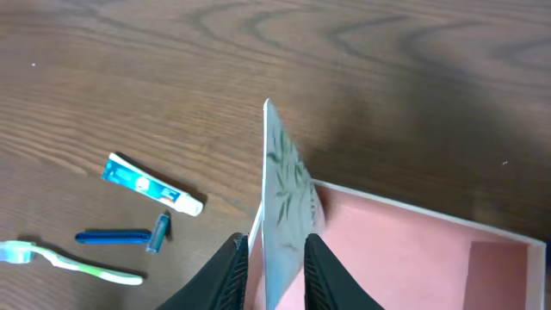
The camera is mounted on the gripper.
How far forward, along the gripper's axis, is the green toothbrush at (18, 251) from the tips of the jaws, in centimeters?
17.8 cm
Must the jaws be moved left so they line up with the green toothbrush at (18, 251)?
yes
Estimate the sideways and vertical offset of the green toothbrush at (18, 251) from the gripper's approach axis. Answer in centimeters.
left by 30.4 cm, down by 17.1 cm
